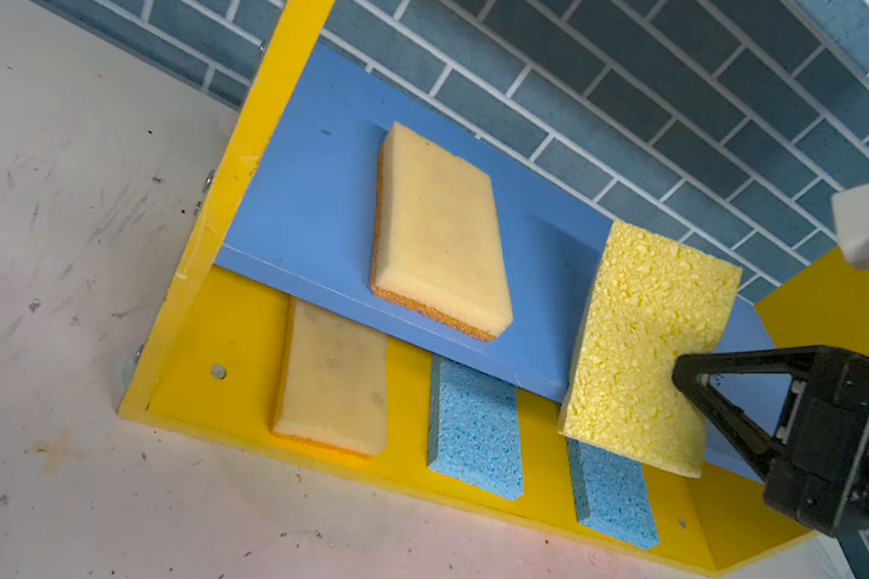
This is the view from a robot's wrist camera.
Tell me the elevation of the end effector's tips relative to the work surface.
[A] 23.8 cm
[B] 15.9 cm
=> A
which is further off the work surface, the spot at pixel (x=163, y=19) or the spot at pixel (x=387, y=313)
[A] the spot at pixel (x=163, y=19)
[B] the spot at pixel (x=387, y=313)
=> B
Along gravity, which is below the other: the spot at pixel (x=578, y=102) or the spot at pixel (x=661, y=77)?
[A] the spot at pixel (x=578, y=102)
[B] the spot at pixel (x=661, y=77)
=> A
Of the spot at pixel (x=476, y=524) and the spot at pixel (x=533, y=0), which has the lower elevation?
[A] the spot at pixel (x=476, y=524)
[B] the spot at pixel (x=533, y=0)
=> A
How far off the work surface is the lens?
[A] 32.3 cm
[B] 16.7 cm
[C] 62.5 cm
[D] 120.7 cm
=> A
